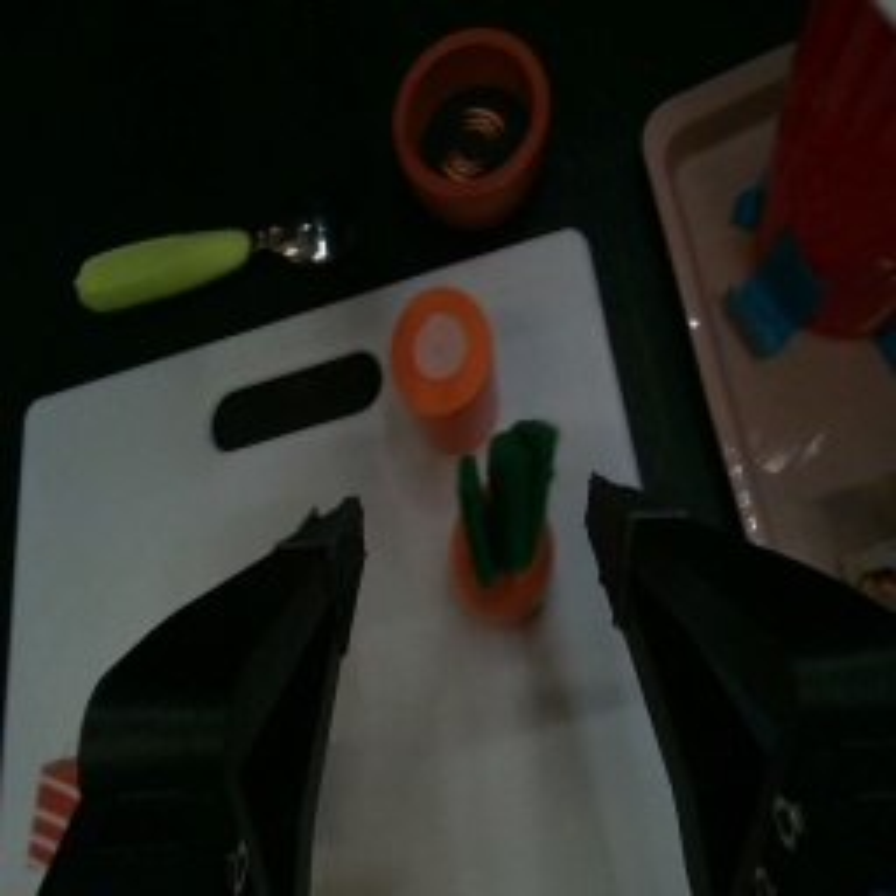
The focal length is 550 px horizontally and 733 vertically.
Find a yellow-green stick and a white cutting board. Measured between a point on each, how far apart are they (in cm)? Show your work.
Yellow-green stick: pixel (176, 264), depth ≈ 26.0 cm
White cutting board: pixel (211, 530), depth ≈ 23.7 cm
Offset across the image ≈ 9.6 cm
Depth offset = 26.0 − 23.7 = 2.3 cm
Straight-line distance = √(offset across the image² + depth offset²) = √(9.6² + 2.3²) = 9.9 cm
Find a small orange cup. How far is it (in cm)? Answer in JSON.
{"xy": [474, 110], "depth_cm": 25.4}
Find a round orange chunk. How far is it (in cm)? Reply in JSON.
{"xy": [449, 362], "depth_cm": 19.1}
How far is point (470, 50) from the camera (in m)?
0.244
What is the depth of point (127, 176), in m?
0.298
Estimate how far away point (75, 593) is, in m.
0.240
